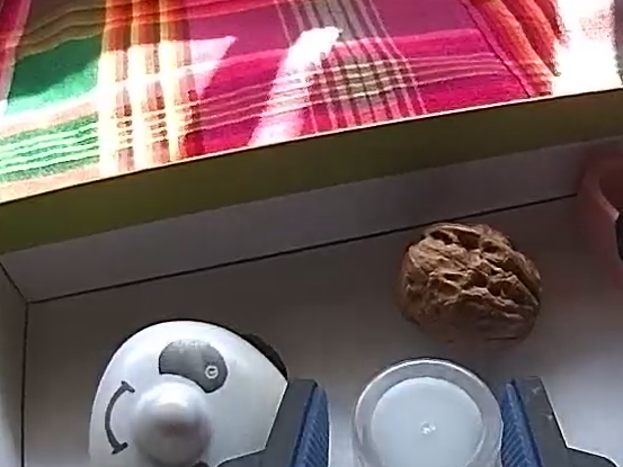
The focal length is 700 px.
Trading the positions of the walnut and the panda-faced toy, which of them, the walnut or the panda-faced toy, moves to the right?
the panda-faced toy
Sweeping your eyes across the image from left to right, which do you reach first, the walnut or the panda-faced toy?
the panda-faced toy
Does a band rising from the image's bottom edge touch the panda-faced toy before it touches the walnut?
yes
